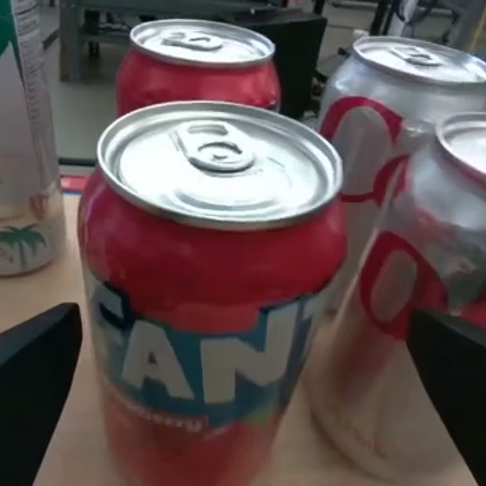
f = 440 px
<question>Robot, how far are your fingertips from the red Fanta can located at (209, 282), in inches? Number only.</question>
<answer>1.1</answer>
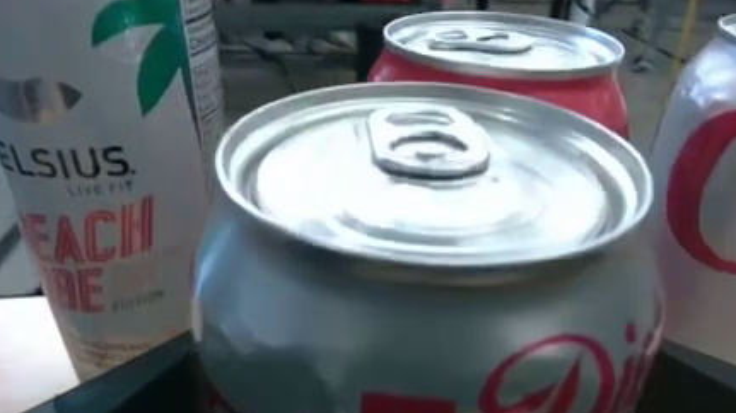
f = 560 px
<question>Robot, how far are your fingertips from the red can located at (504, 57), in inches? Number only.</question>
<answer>2.5</answer>
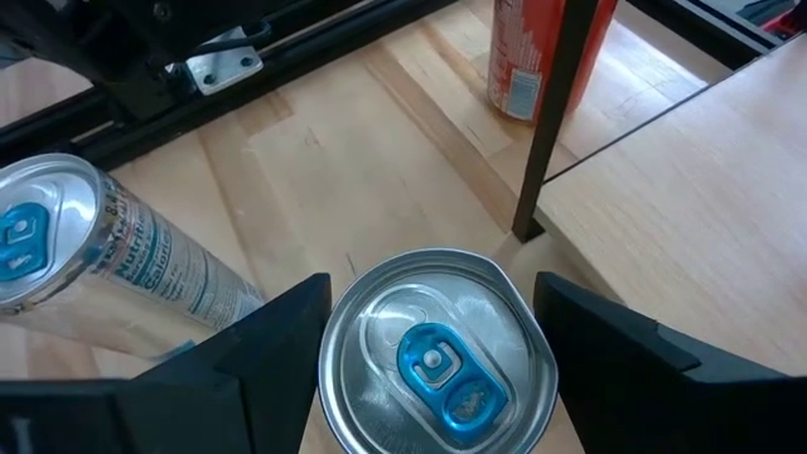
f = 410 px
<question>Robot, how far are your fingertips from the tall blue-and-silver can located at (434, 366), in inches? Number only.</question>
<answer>0.8</answer>
